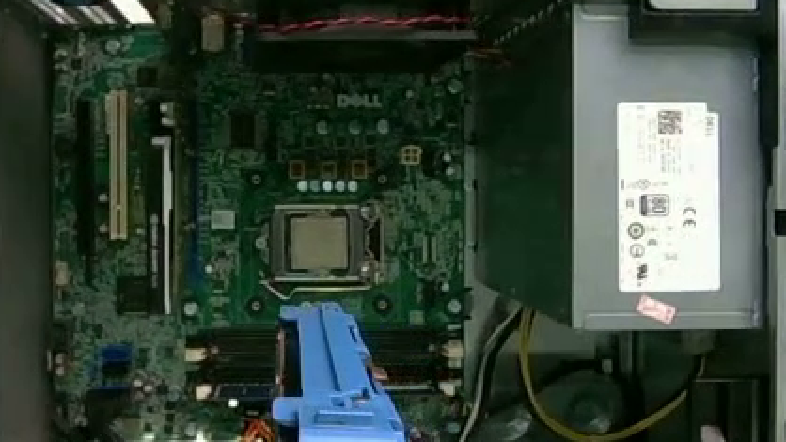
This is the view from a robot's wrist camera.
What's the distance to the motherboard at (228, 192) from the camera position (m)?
0.441
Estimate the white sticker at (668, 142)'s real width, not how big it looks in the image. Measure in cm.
4.2
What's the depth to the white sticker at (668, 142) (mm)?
304
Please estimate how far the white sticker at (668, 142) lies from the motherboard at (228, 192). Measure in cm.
23.6
